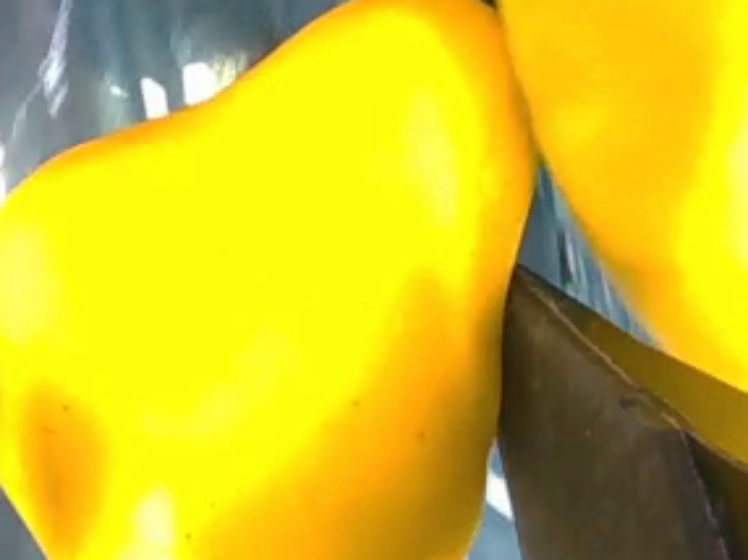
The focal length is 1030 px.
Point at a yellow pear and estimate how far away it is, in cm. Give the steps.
Location: (231, 312)
Edge pixels: (15, 506), (519, 238)
Size in the image = sqrt((519 - 15)^2 + (506 - 238)^2) = 571 px
Real size ≈ 7.1 cm
Distance from the camera = focal length * real size / size in the image = 1030 * 7.1 / 571 = 12.8 cm
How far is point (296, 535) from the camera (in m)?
0.116
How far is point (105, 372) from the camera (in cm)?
11.7
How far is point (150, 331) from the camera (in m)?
0.118
